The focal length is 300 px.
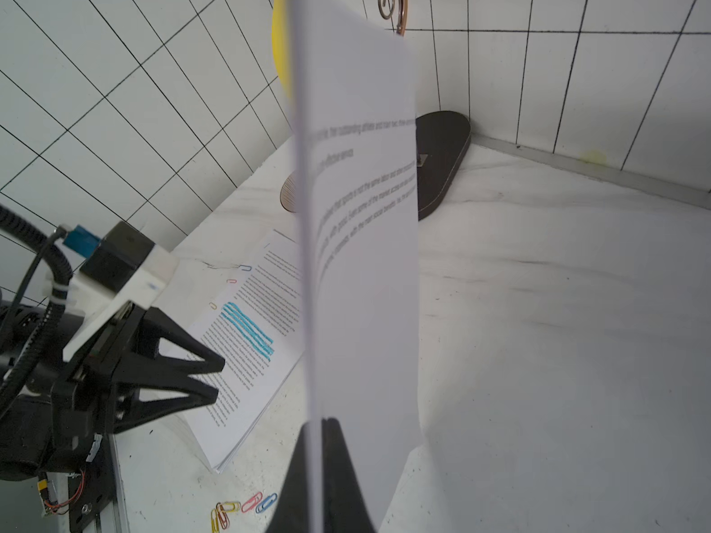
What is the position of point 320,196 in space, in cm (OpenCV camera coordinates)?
(-1.0, -1.8, 8.0)

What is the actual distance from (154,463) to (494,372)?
449mm

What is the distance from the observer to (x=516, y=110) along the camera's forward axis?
18.19 inches

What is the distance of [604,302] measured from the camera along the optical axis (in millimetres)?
333

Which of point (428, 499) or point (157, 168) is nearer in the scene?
point (428, 499)

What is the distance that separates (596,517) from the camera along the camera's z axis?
25.9cm

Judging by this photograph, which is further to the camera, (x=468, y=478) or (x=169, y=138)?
(x=169, y=138)

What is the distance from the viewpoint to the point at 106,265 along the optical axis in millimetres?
166

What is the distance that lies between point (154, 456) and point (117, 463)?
0.070 metres

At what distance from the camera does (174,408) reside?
22.9 centimetres

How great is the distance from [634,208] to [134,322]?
0.510m

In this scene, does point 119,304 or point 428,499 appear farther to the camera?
point 428,499

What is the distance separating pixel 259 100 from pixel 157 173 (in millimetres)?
273

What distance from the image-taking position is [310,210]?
0.247ft

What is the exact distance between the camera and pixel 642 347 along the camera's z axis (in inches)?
12.07

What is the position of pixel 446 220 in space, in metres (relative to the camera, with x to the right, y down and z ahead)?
(0.124, -0.060, 0.442)

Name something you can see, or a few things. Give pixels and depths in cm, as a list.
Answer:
- blue-highlighted document (249,333): 45.1 cm

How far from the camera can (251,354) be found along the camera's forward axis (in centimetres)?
43.0
